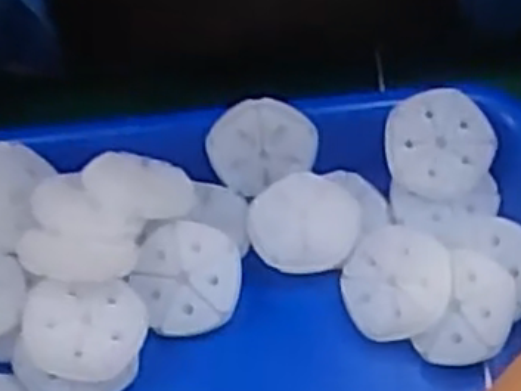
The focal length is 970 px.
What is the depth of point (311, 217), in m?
0.337
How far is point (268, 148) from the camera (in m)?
0.343
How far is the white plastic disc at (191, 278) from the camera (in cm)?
32.7
